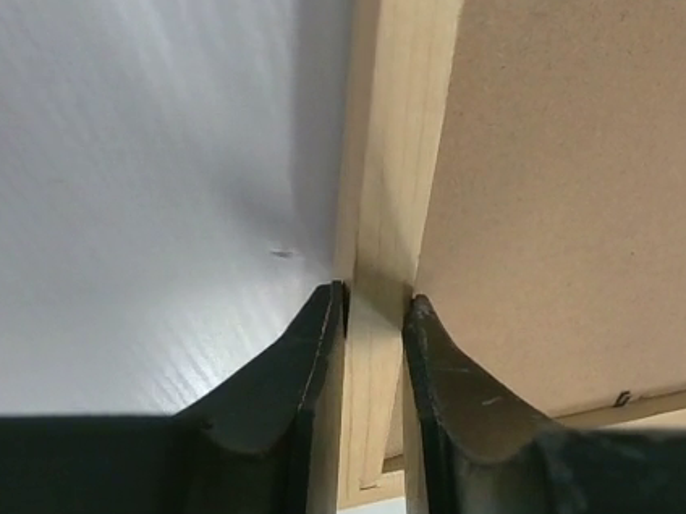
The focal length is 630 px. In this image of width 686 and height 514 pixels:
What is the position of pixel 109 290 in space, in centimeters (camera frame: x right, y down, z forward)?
(-5.4, 0.8, 14.8)

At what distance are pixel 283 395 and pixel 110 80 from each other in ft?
0.228

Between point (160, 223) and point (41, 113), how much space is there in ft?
0.109

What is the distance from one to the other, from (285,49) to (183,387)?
98 millimetres

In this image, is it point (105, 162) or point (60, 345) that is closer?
point (105, 162)

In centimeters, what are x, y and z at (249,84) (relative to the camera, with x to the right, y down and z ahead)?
(-1.8, -3.4, 12.4)

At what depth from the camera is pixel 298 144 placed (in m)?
0.135

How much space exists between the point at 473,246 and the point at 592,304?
52 mm

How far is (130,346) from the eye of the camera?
0.526 feet

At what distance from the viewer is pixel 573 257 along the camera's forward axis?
0.169 m

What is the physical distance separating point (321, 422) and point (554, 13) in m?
0.091

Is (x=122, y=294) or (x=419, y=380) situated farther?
(x=122, y=294)

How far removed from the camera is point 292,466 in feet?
0.205

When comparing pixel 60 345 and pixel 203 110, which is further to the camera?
pixel 60 345

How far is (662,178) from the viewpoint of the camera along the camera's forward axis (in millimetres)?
158

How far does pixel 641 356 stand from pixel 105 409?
0.166m

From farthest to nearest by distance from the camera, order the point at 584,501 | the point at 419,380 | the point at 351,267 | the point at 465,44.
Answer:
the point at 351,267
the point at 465,44
the point at 419,380
the point at 584,501

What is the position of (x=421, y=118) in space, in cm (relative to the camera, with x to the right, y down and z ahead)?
(1.5, -2.7, 12.3)

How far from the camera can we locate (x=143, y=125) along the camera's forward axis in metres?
0.124

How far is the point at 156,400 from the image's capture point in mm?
175

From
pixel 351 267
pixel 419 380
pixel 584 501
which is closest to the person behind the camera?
pixel 584 501

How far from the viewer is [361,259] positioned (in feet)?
0.458

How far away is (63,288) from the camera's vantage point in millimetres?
145
